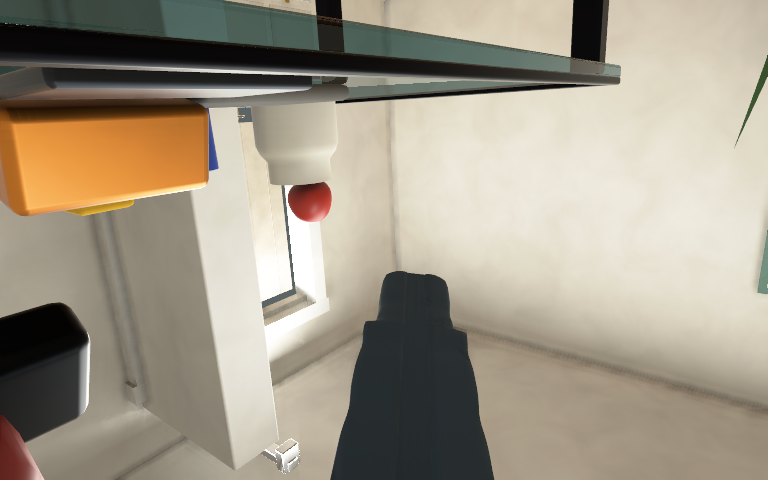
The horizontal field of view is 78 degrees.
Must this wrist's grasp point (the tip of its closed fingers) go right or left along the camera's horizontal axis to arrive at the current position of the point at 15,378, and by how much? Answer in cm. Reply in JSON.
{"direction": "left", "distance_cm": 6.7}

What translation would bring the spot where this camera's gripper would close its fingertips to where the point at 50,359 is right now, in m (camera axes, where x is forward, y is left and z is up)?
(-0.090, 0.064, 0.000)

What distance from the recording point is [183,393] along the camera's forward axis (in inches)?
83.29

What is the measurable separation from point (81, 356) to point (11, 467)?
18mm

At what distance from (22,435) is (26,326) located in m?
0.021

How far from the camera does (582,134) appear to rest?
292.0 cm

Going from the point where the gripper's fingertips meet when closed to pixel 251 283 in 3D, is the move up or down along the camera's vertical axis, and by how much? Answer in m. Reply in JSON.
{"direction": "down", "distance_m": 0.158}

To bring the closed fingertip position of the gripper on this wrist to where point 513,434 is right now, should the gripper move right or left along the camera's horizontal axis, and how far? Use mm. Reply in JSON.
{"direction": "right", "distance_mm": 690}

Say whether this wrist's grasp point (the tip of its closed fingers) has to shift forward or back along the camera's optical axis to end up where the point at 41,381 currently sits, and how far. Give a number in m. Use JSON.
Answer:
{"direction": "back", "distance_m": 0.089}

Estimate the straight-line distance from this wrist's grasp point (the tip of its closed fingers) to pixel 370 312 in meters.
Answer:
3.776

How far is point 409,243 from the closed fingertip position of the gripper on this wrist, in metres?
3.796

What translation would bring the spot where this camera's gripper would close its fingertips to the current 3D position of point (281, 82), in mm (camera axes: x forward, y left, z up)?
(60, 59, 95)

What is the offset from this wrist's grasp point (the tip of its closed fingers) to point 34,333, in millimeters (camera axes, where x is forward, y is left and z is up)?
(-90, 67, 4)

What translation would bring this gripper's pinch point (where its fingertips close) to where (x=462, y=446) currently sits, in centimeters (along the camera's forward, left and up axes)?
(-8.0, -0.4, -1.8)

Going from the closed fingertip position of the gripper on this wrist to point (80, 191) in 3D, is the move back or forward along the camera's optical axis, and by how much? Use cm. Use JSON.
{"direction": "forward", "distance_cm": 5.4}

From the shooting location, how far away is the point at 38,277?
203.0 centimetres

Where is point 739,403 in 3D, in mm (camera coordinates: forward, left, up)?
(2727, -2040, -938)

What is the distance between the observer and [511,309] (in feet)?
11.526

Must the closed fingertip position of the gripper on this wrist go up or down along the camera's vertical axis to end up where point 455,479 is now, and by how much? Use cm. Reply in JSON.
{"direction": "down", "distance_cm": 2.1}
